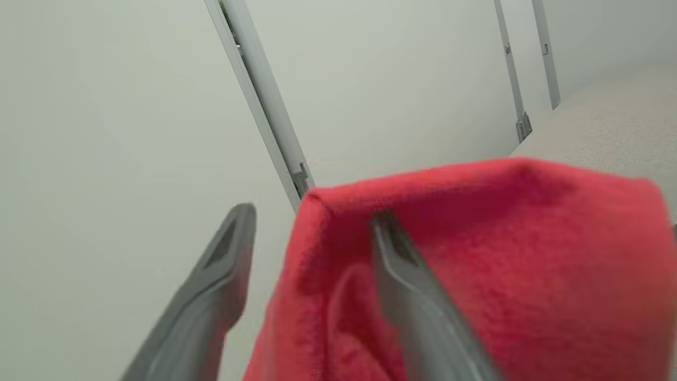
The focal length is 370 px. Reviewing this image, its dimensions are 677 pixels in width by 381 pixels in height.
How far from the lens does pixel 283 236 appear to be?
734mm

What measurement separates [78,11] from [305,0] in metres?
0.431

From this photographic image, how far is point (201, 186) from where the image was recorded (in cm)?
61.8

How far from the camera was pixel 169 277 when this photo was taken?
0.580 m

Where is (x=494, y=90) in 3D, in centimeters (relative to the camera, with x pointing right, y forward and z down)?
(57.5, 138.4, -37.1)

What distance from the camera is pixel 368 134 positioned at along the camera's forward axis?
2.988 ft

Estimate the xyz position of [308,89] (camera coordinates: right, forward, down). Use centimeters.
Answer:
(-6.1, 77.7, -21.3)

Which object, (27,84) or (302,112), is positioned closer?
(27,84)

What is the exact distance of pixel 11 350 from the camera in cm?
43.9

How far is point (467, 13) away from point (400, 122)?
1.791ft

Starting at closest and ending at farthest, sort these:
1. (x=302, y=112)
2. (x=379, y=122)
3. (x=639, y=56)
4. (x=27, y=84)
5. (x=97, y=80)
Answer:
(x=27, y=84), (x=97, y=80), (x=302, y=112), (x=379, y=122), (x=639, y=56)

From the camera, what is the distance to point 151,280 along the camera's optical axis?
562 mm

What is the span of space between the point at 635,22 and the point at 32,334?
162.1 cm

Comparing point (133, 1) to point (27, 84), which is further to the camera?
point (133, 1)

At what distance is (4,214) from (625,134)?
0.969 meters

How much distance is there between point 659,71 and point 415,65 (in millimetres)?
596

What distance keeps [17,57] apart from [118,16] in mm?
146

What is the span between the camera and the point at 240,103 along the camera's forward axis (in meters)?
0.669

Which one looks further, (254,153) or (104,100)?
(254,153)

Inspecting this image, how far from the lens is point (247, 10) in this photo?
671mm

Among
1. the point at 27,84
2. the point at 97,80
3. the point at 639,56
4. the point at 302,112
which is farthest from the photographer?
the point at 639,56

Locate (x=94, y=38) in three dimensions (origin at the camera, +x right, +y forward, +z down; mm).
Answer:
(-346, 502, -217)

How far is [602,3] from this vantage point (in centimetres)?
116.5
